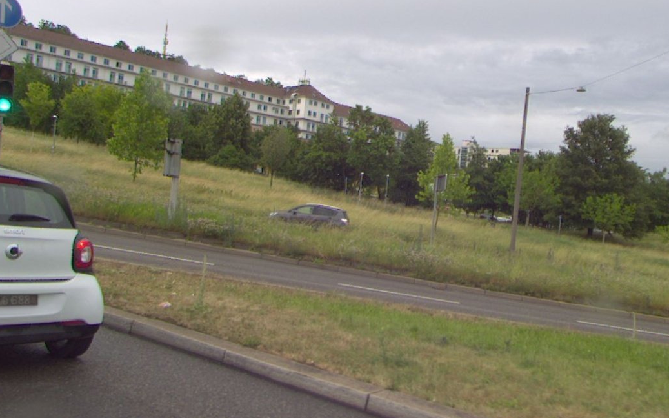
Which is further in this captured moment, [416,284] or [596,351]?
[416,284]

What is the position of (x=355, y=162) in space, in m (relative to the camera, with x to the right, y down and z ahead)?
(2.67, -5.51, 77.85)

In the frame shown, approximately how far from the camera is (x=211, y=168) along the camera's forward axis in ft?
262

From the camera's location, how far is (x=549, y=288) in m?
19.5

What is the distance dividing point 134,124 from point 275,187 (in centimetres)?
2319

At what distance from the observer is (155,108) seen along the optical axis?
4384 centimetres

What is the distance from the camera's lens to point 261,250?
19626 mm

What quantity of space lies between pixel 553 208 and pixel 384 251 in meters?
60.2

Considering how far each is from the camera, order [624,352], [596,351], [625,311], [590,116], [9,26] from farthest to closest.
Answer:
[590,116] → [625,311] → [9,26] → [624,352] → [596,351]

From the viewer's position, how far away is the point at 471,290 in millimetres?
18767

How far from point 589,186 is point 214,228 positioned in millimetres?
60020

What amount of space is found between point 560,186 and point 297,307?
70.8 metres

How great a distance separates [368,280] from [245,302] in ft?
28.5

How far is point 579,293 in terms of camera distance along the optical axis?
19375mm

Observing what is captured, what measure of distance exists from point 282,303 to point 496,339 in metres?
3.25

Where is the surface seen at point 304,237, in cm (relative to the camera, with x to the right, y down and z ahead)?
(-96, 93, 2151)

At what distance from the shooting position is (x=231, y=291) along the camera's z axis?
415 inches

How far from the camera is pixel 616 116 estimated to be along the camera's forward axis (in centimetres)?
7317

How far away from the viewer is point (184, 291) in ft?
31.6

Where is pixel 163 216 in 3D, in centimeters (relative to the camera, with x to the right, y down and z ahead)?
(-516, 21, 2009)

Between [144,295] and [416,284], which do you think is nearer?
[144,295]

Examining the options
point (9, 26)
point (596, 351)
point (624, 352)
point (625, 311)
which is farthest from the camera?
point (625, 311)
